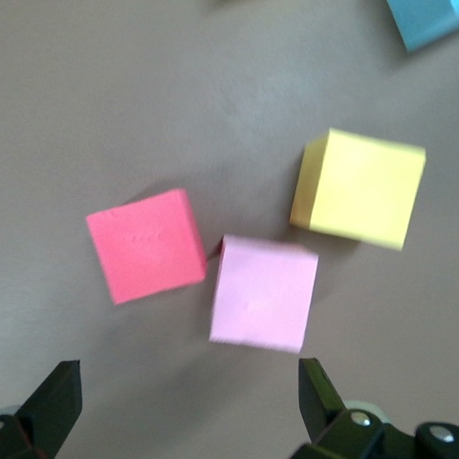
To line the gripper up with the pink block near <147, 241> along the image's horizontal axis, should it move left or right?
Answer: Left.
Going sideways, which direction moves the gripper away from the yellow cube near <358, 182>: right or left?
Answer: Left.
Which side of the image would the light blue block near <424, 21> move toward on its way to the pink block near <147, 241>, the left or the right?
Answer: Left.
